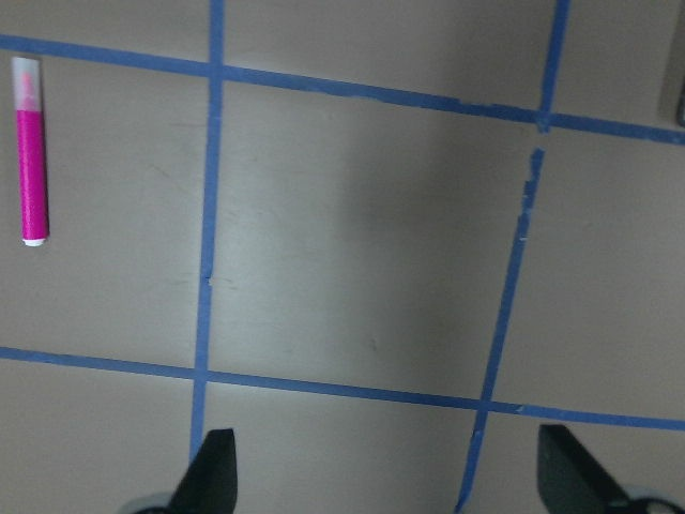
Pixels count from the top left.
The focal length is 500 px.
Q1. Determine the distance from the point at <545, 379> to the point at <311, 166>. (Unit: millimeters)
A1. 266 millimeters

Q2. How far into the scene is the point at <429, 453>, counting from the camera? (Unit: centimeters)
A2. 43.9 centimeters

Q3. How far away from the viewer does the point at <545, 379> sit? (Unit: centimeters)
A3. 42.4 centimeters

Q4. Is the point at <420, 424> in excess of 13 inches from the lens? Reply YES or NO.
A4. YES

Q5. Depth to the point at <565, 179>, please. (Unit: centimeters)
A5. 38.0 centimeters

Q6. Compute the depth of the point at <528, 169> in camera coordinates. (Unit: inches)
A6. 14.8 inches

